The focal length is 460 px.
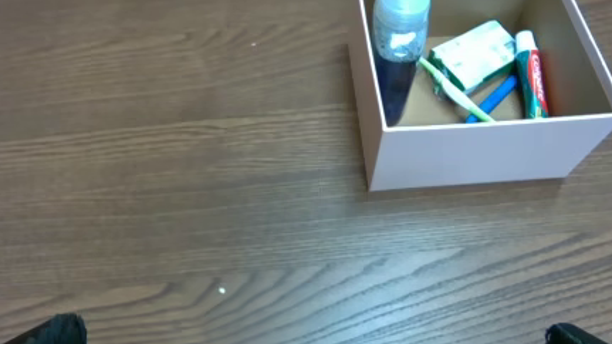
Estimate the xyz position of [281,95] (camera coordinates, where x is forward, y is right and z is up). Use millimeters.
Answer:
(476, -25, 78)

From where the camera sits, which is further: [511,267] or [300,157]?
[300,157]

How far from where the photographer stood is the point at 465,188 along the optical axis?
1.379ft

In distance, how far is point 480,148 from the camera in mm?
360

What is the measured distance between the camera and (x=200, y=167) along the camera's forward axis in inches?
17.24

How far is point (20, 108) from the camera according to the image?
0.48 m

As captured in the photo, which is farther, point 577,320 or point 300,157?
point 300,157

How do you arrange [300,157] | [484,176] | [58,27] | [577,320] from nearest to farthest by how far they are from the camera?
[577,320] → [484,176] → [300,157] → [58,27]

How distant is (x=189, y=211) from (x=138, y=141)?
0.313ft

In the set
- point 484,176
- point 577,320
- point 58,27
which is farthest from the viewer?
point 58,27

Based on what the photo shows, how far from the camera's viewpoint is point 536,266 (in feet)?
1.26

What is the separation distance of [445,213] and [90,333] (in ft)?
1.02

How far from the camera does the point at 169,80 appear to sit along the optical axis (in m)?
0.49

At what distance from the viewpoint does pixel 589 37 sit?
0.37m

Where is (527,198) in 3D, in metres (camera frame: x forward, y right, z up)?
(0.414, 0.202, -0.024)

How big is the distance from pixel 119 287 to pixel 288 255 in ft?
0.47

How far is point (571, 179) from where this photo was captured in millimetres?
422

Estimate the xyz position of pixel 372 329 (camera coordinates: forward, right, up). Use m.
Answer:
(0.363, 0.053, -0.125)

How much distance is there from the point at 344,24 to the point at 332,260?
27.6 cm

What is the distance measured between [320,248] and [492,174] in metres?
0.17

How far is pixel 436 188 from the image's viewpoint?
0.42 metres

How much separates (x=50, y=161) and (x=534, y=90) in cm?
46.7

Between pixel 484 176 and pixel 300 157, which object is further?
pixel 300 157
